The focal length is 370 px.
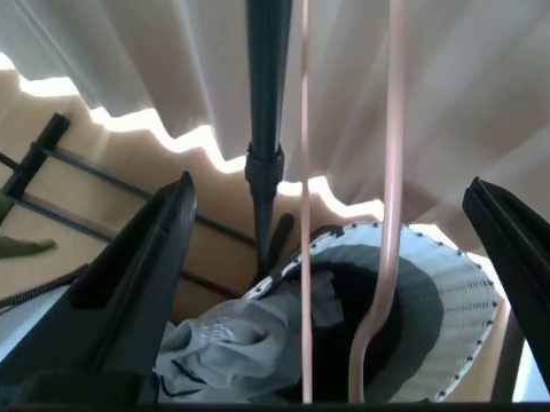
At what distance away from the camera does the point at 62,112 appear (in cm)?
111.4

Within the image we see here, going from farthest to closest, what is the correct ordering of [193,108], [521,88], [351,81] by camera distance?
1. [193,108]
2. [351,81]
3. [521,88]

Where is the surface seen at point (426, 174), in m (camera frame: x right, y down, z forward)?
(0.353, -0.072, 0.837)

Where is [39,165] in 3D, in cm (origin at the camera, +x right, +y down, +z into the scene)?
(-64.4, -11.2, 108.1)

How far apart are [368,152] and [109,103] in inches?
28.10

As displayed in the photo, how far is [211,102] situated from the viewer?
859mm

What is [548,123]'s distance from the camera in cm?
55.6

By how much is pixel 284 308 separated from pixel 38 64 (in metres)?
0.865

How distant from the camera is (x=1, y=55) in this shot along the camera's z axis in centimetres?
112.3

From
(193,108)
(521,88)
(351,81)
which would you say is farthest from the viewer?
(193,108)

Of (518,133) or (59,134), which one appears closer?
(518,133)

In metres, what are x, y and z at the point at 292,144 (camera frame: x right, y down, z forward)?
(0.048, -0.152, 0.936)

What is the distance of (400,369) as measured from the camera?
2.539 ft

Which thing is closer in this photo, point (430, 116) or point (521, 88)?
point (521, 88)

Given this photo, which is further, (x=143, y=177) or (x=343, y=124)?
(x=143, y=177)

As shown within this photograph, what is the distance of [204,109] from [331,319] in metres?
0.620

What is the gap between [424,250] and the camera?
0.672 meters

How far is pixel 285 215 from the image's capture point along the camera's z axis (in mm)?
1023

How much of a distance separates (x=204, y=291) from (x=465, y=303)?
63.1cm

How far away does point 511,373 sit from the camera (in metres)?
0.930

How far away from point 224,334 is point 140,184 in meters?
0.661

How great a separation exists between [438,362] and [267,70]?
643mm

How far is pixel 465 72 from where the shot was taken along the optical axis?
52.8 centimetres
